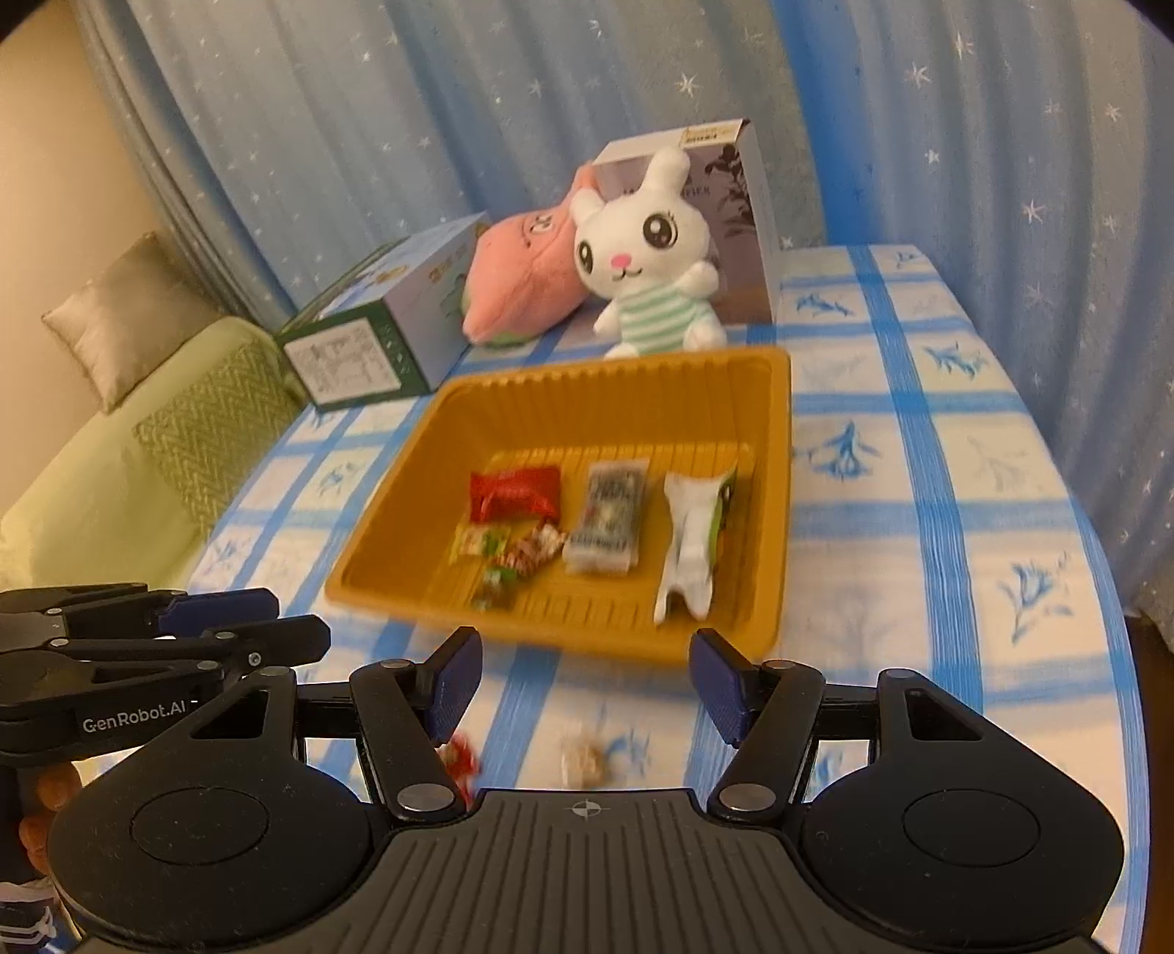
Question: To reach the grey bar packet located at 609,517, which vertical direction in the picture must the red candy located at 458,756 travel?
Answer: up

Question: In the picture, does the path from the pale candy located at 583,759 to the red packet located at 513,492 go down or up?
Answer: up

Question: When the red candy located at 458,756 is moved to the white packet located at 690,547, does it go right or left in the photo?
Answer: right

